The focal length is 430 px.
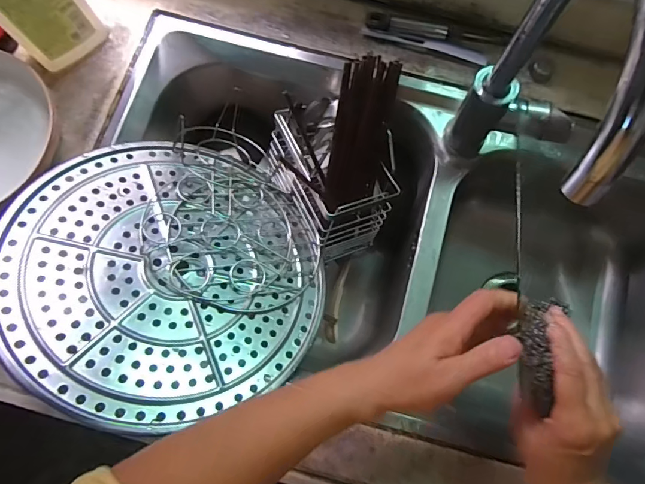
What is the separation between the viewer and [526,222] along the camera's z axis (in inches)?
24.21

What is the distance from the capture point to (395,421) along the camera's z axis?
513 millimetres

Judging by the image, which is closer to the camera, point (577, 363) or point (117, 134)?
point (577, 363)

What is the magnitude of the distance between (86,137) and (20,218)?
0.12 m

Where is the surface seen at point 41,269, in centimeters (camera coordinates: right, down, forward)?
(-27.0, 2.7, 42.3)

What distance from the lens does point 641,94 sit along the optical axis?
18.7 centimetres

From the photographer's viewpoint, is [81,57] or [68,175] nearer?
[68,175]

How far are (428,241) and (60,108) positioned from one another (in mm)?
469

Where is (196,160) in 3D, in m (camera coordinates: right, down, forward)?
(-0.156, -0.101, 0.539)

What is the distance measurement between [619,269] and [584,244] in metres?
0.06

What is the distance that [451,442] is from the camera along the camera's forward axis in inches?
16.64

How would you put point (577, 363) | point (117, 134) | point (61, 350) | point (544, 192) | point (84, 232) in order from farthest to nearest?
point (544, 192) → point (117, 134) → point (84, 232) → point (61, 350) → point (577, 363)

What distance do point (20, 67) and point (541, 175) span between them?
64.8 cm

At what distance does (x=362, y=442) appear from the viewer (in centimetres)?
42.7

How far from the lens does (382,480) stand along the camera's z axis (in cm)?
41.7

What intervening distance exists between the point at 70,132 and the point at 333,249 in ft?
1.14

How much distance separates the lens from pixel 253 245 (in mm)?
516

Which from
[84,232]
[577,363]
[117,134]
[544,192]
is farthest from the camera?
[544,192]

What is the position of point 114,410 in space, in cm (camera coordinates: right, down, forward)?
(-18.4, 15.0, 38.7)

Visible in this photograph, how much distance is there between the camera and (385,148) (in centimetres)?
49.3

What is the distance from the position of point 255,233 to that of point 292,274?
0.222 feet

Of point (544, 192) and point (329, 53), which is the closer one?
point (329, 53)

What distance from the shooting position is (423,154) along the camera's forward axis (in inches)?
22.75
